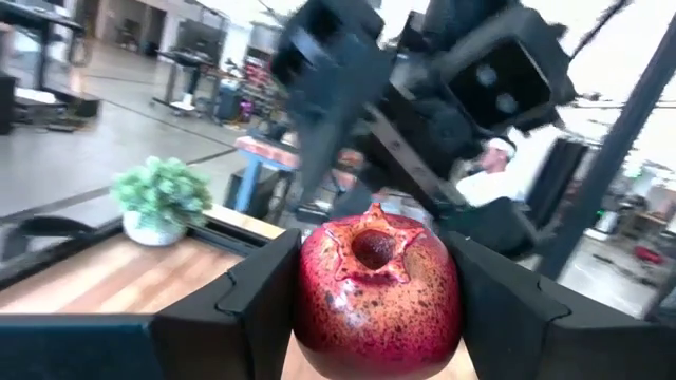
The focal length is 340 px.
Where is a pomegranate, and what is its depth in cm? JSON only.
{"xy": [376, 317], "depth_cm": 7.8}
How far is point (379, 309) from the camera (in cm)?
7.8
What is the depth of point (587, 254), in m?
5.025
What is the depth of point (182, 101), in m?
5.536
